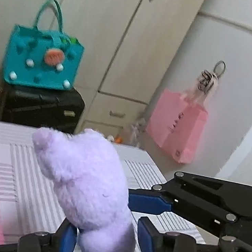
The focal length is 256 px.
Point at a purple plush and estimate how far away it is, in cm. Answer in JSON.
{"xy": [88, 187], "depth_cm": 13.7}
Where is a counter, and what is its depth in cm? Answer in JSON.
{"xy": [23, 170], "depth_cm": 40.2}
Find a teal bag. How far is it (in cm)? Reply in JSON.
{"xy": [42, 54], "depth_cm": 87.7}
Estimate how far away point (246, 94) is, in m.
0.91
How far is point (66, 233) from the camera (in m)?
0.13
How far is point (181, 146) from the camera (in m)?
1.10
